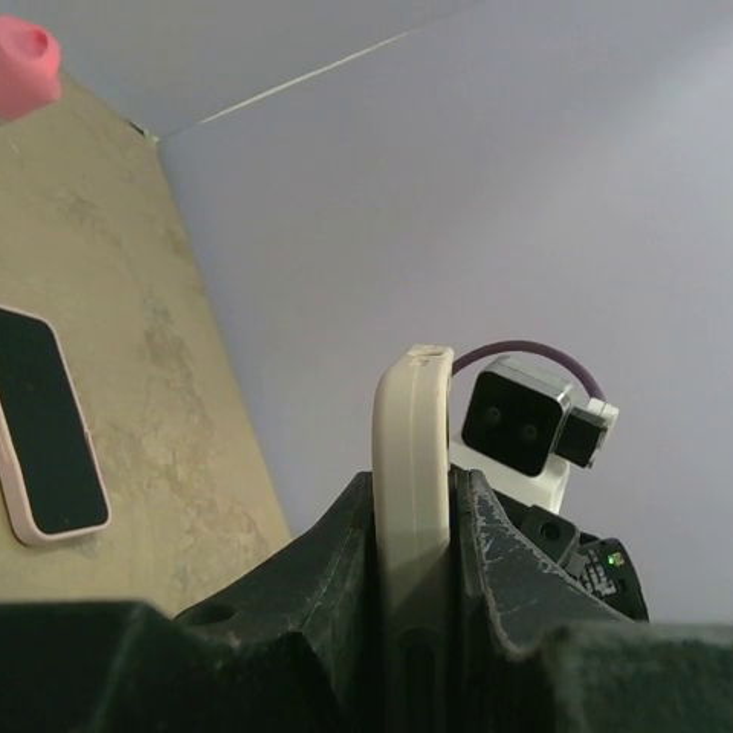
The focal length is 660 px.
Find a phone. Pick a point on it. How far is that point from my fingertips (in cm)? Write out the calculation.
Where the fingertips would meet: pixel (424, 484), depth ≈ 14.8 cm
Phone: pixel (32, 419), depth ≈ 39.2 cm
Forward = object depth - fingertip depth = 39.2 - 14.8 = 24.4 cm
Right of the fingertips ≈ -24.9 cm
Down from the fingertips ≈ 0.3 cm
Straight-line distance = sqrt(forward^2 + right^2 + down^2) = sqrt(24.4^2 + (-24.9)^2 + 0.3^2) = 34.9 cm
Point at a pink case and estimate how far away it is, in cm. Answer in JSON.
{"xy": [28, 533], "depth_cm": 35.9}
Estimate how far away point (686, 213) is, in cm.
78.2
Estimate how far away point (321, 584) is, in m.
0.082
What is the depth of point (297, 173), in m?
0.832
